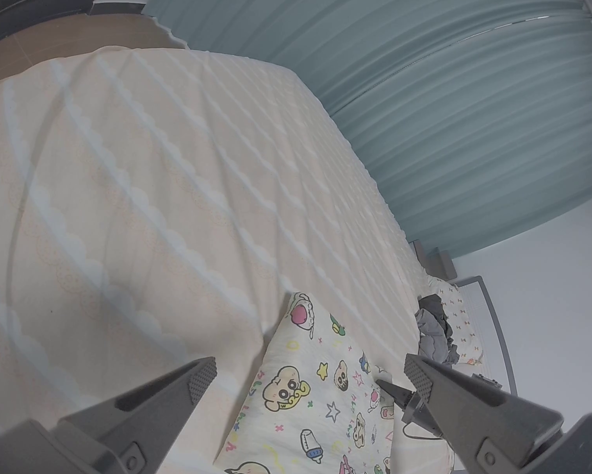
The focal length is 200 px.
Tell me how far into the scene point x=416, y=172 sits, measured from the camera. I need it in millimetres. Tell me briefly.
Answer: 1280 millimeters.
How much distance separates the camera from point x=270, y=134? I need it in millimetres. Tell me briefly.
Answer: I'd estimate 420 millimeters.
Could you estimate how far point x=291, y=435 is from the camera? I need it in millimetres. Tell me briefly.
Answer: Maybe 126 millimeters.
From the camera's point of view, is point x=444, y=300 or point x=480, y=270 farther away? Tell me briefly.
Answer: It would be point x=480, y=270.
